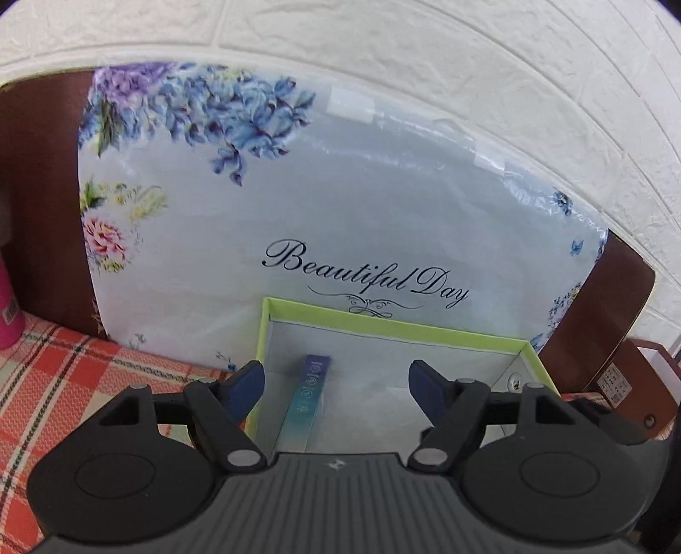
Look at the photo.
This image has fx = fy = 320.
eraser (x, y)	no eraser visible
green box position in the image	[396, 328]
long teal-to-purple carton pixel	[307, 399]
